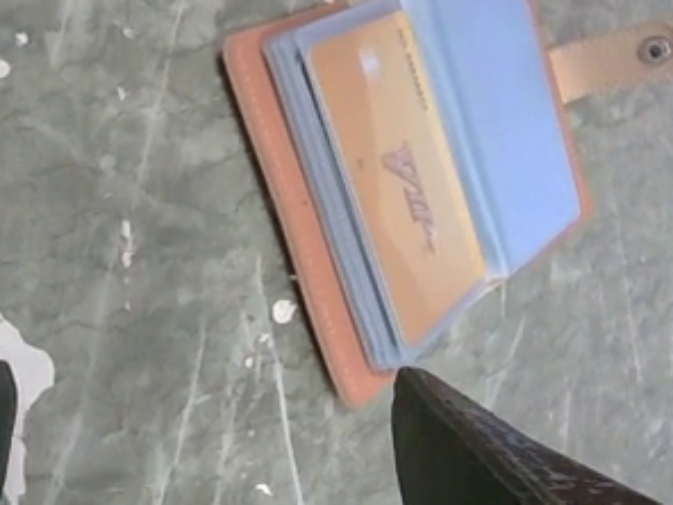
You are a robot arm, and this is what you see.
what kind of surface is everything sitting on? a scuffed, grey-green surface with white marks
Which of the orange card at (399, 171) or the spot at pixel (605, 456) is the shorter distance from the camera? Tell me briefly. The closer one is the orange card at (399, 171).
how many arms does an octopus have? eight arms
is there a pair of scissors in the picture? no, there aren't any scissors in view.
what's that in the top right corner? it's a tan strap with a round metal snap on it.
